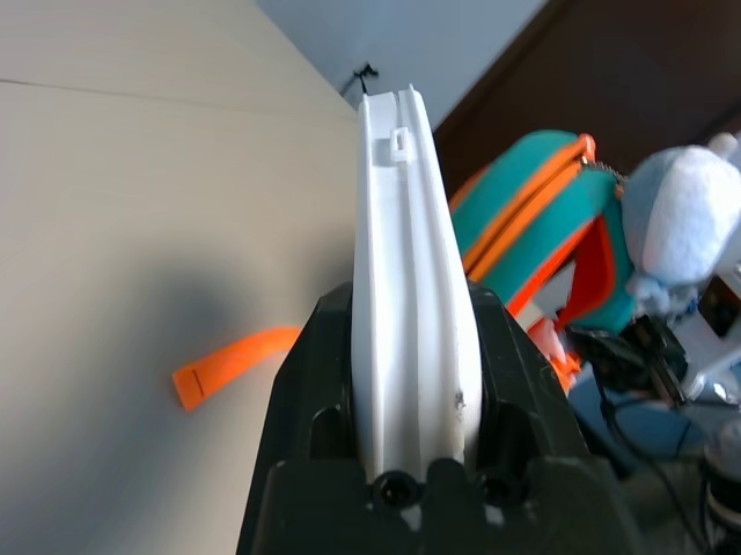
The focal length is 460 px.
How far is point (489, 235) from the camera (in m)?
0.30
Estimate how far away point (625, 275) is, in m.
0.31
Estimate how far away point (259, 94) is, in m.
0.58
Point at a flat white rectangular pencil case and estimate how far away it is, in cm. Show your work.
Pixel: (405, 289)
Endpoints: (353, 287), (466, 281)
Span in the image = √((466 − 353)² + (287 − 281)²) = 113 px
Actual span ≈ 2.3 cm
Distance = focal length × actual span / span in the image = 460 × 2.3 / 113 = 9.4 cm
